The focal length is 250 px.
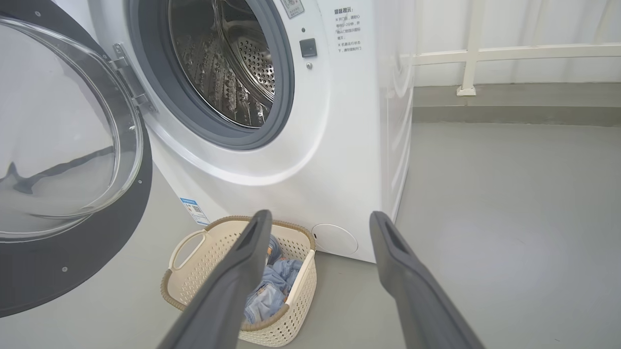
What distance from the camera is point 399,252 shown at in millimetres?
80

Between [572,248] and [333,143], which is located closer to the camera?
[333,143]

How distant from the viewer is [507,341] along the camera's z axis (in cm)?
39.3

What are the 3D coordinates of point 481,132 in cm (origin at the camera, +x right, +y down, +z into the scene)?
(65.7, -16.2, 96.3)

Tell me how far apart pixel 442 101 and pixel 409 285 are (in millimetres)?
1213

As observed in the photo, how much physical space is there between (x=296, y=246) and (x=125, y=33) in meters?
0.532

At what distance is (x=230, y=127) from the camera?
57.7 centimetres

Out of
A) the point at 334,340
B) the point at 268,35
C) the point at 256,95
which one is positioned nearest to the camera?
the point at 268,35

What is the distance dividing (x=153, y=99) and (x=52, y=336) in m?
0.661

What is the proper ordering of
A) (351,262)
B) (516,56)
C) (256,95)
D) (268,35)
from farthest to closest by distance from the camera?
(516,56) > (256,95) > (351,262) > (268,35)

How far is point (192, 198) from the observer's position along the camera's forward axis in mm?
701

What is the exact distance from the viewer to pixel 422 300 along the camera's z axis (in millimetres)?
65

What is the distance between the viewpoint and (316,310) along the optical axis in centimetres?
51.0

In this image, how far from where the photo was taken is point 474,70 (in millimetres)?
1043

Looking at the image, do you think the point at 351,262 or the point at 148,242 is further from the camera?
the point at 148,242

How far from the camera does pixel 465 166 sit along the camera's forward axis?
81.1 cm

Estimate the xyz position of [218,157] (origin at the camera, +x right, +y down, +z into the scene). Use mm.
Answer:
(-210, -37, 573)

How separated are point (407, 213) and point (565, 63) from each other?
40.43 inches

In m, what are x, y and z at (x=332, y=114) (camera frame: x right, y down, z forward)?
(0.032, -0.088, 0.375)

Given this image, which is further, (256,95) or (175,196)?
(175,196)

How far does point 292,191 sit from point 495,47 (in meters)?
1.088

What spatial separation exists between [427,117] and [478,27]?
36.5 cm

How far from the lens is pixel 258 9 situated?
0.348 m
